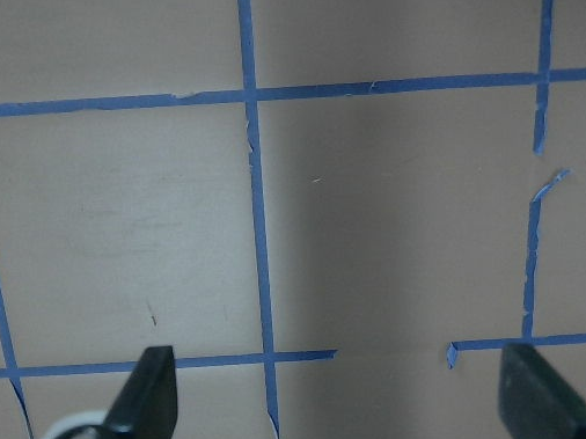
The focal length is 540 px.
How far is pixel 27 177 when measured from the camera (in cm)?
45.5

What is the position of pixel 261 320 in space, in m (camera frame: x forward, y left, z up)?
(0.488, 0.029, -0.091)

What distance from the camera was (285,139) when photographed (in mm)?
449

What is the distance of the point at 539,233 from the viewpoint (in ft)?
1.542

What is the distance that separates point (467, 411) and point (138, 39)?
1.451 ft

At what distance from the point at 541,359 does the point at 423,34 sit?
35.2 cm

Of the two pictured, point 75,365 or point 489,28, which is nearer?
point 489,28

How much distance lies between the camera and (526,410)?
126 millimetres

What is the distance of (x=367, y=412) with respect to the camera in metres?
0.512

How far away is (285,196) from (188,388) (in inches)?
8.05

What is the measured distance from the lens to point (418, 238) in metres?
0.471

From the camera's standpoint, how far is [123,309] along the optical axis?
0.484 m

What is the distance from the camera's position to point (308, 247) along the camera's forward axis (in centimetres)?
47.2

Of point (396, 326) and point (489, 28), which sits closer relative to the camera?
point (489, 28)

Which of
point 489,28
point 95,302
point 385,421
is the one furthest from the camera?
point 385,421

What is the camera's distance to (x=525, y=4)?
1.394 feet

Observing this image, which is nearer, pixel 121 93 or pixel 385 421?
pixel 121 93

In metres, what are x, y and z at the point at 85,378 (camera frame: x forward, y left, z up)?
(0.501, 0.193, -0.147)

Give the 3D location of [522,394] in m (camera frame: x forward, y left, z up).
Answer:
(0.128, -0.055, -0.042)

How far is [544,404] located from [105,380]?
0.461 meters

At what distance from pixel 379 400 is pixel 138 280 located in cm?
24.9

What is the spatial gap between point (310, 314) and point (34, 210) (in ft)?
0.838

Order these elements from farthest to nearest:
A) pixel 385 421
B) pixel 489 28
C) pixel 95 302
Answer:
pixel 385 421
pixel 95 302
pixel 489 28
